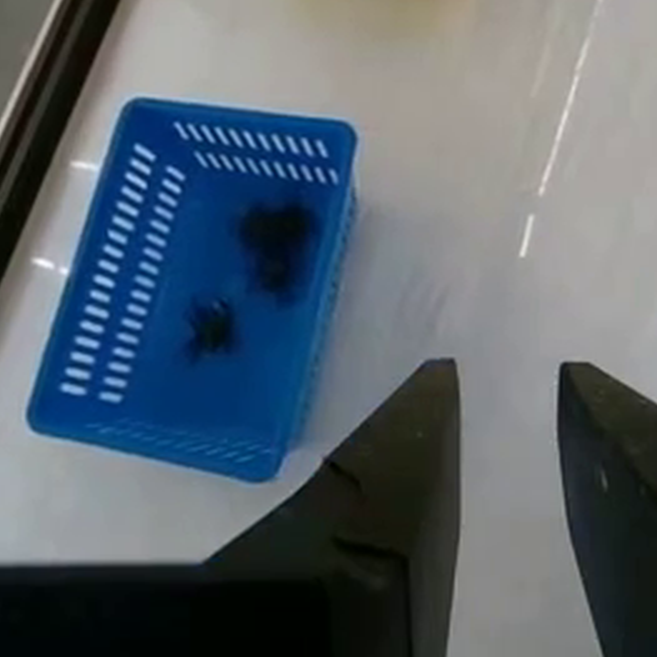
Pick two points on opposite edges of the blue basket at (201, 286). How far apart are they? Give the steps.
True span ≈ 15.2 cm
Edges: (154, 458), (243, 110)
Span in the image = √((243 - 154)² + (458 - 110)²) = 359 px
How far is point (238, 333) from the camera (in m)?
0.39
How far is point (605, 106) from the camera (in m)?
0.39
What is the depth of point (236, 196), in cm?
40.5
